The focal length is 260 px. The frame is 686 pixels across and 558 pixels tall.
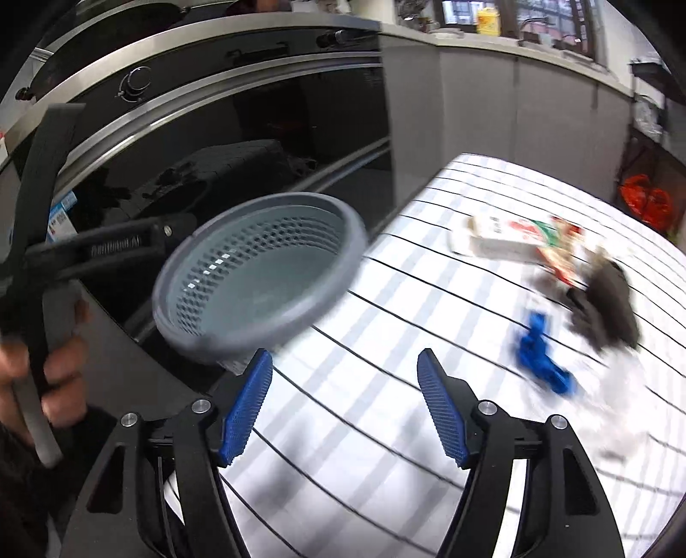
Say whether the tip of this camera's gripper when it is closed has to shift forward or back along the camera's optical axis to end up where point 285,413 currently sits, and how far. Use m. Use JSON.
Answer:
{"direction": "forward", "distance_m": 0.044}

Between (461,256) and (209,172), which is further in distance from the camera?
(209,172)

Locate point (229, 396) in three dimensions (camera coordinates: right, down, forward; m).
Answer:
(-0.039, 0.035, 0.078)

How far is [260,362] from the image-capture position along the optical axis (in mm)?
99

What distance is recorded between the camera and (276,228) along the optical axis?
1.315 feet

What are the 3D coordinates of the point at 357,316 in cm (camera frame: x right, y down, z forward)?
(1.1, 2.0, 22.2)

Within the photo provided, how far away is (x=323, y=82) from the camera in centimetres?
46.1

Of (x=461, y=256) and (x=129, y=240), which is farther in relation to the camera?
(x=461, y=256)

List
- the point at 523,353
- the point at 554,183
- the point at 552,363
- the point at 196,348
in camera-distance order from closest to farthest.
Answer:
the point at 552,363 → the point at 523,353 → the point at 196,348 → the point at 554,183

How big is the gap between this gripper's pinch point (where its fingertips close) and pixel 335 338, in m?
0.08

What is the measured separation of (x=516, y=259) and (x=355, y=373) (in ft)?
0.67

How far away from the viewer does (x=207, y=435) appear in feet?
0.20

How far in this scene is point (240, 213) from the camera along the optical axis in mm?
371

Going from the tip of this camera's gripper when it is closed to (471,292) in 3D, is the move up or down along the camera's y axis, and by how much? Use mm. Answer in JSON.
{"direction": "up", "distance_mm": 37}

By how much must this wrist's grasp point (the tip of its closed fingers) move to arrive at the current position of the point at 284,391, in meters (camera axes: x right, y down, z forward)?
(-0.046, 0.037, 0.056)

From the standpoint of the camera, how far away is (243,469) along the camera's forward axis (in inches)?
5.71

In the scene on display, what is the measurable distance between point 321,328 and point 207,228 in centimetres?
26.1

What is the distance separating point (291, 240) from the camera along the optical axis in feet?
1.35

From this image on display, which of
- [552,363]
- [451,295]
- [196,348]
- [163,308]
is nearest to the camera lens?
[552,363]

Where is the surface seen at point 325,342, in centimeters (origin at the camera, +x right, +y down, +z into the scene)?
(-1.5, 3.9, 20.9)

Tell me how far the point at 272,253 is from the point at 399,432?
0.35 metres

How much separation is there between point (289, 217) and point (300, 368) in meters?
0.26

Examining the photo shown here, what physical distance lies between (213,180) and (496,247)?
1.463ft

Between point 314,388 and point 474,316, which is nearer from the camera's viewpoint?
point 314,388

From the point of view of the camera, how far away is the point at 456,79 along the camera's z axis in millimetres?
799

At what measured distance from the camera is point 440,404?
85 millimetres

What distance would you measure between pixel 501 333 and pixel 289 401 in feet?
0.58
